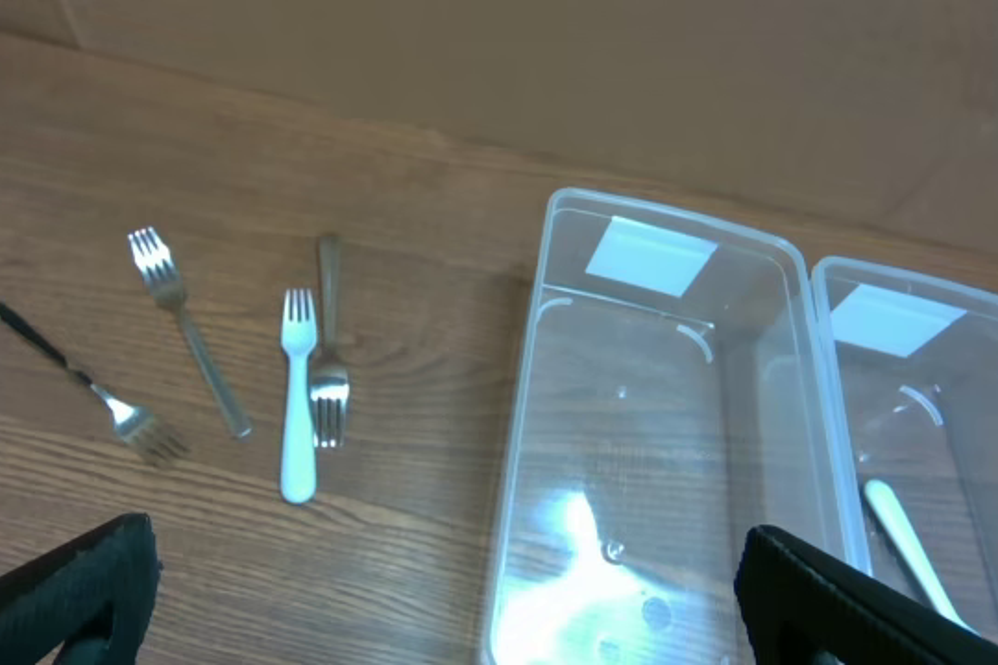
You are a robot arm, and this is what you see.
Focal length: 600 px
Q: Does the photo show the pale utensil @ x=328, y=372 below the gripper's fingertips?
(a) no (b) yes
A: (a)
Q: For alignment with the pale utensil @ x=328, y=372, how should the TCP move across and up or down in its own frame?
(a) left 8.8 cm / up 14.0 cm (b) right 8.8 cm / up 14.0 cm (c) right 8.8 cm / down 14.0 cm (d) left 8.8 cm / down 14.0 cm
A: (d)
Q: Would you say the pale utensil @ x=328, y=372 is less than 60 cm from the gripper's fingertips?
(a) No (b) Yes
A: (b)
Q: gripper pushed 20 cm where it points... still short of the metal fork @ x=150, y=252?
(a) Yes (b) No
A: (a)
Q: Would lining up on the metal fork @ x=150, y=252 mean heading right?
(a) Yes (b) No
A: (b)
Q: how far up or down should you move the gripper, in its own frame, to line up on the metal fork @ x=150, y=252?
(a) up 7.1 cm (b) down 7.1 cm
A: (b)
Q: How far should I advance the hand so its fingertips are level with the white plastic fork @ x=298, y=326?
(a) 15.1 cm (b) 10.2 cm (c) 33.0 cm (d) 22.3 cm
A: (c)
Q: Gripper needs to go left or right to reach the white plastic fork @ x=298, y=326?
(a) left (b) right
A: (a)
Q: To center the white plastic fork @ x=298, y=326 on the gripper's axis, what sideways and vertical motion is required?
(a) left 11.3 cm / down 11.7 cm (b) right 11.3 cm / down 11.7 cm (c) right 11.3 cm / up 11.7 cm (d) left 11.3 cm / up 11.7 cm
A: (a)
